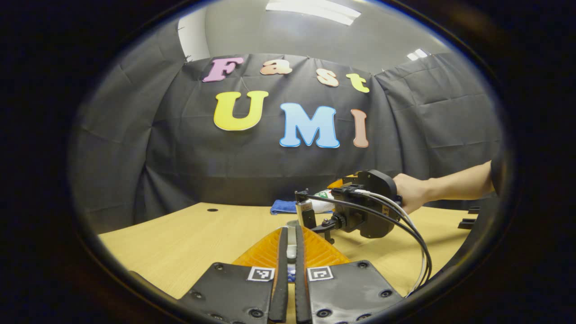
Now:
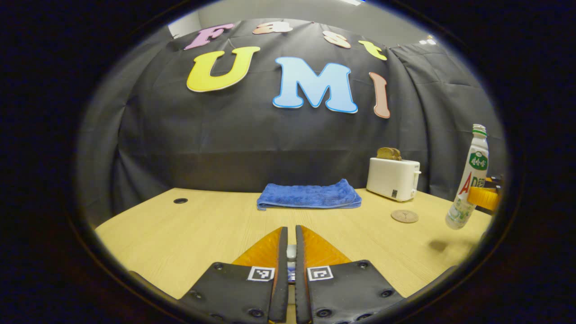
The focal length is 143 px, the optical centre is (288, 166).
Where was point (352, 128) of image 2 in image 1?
[336, 158]
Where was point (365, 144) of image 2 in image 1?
[346, 169]
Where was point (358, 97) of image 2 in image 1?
[341, 133]
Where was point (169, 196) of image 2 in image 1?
[200, 207]
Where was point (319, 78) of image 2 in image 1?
[311, 121]
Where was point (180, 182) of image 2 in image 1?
[206, 198]
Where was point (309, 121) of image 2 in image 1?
[305, 156]
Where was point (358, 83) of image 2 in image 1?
[341, 121]
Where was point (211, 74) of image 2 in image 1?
[233, 115]
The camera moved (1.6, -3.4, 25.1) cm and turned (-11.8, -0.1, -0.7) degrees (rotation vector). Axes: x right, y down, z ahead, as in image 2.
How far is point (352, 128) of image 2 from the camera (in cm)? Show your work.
Match in image 1: (336, 158)
Lens distortion: too large to triangulate
Depth by eye ≈ 57.2 cm
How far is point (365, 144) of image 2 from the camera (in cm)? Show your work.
Match in image 1: (346, 169)
Lens distortion: too large to triangulate
Depth by eye ≈ 58.9 cm
